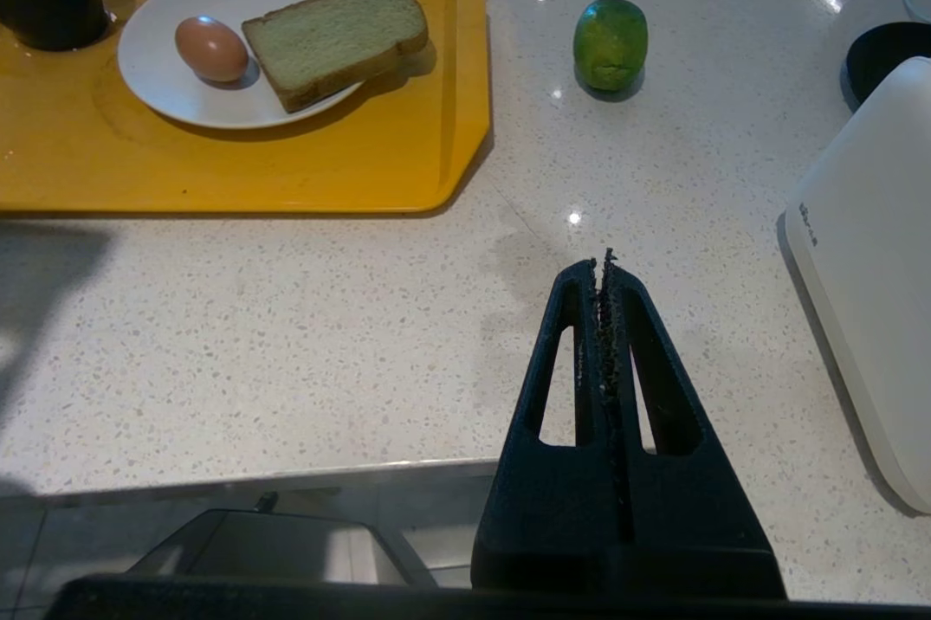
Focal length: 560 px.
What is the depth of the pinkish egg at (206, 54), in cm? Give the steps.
True size ≈ 4.2 cm
Edges: (192, 69), (231, 30)
Size in the image = √((231 − 192)² + (69 − 30)²) = 55 px
Distance = focal length × true size / size in the image = 560 × 4.2 / 55 = 42.8 cm
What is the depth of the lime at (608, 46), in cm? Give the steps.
True size ≈ 6.1 cm
Edges: (572, 46), (648, 46)
Size in the image = 648 − 572 = 76 px
Distance = focal length × true size / size in the image = 560 × 6.1 / 76 = 44.9 cm
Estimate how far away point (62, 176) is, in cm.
38.8
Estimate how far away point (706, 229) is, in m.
0.424
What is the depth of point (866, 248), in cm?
32.6
